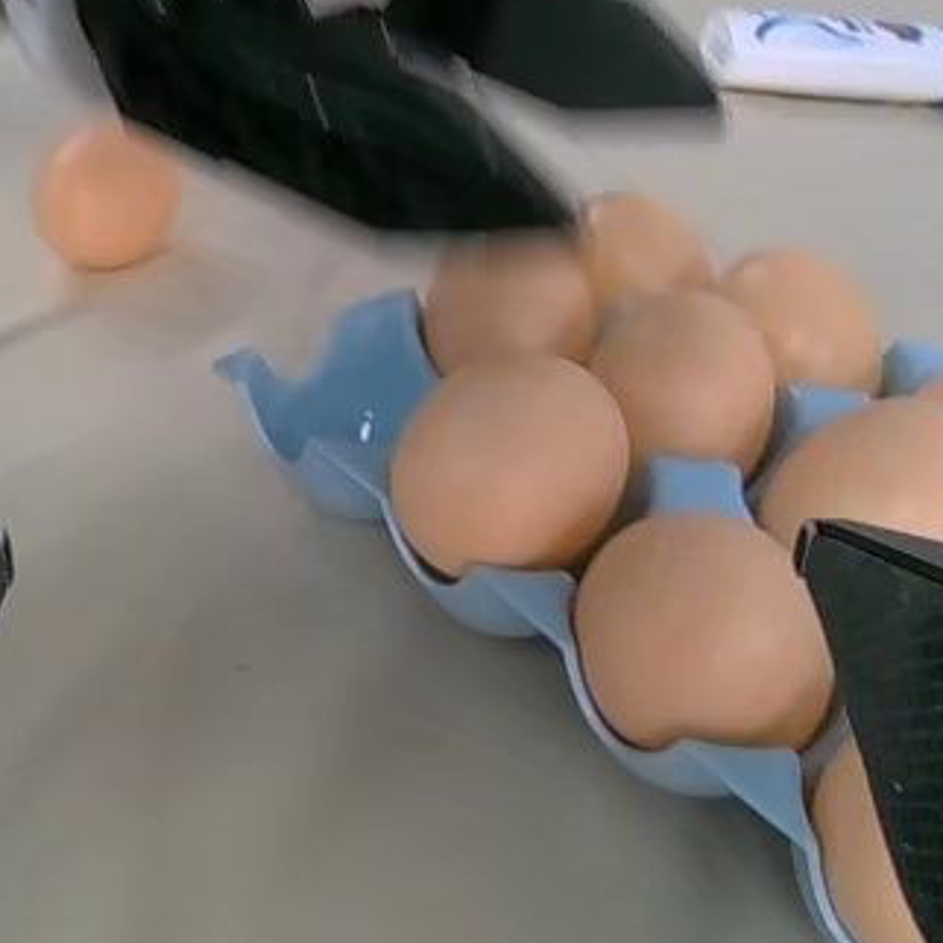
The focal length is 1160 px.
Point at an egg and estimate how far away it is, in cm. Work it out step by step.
Position in the image: (698, 619)
Endpoints: (704, 513), (704, 739)
Apparent size = 739 - 513 = 226 px
True size ≈ 3.7 cm
Distance from the camera = focal length · true size / apparent size = 1160 · 3.7 / 226 = 19.0 cm
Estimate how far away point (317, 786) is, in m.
0.201
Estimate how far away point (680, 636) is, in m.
0.185
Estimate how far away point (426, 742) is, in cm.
21.1
